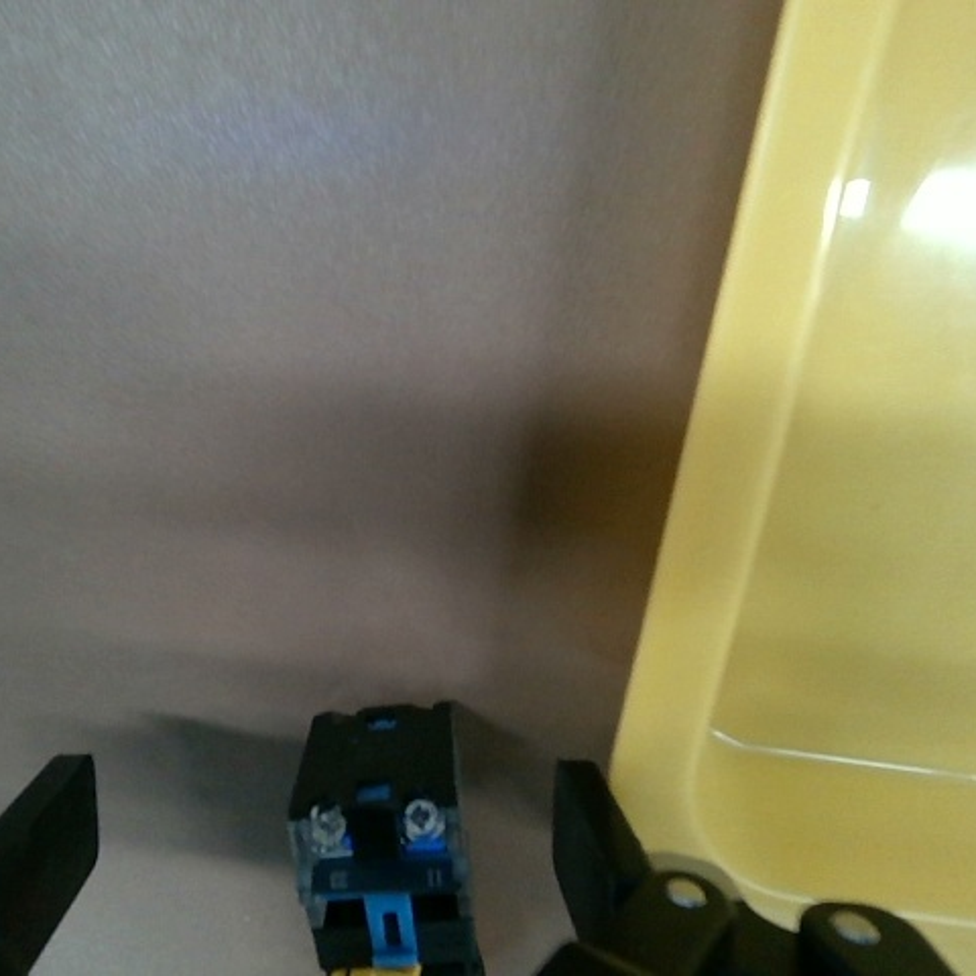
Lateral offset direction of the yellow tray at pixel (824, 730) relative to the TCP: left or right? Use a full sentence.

The yellow tray at pixel (824, 730) is positioned to the gripper's right.

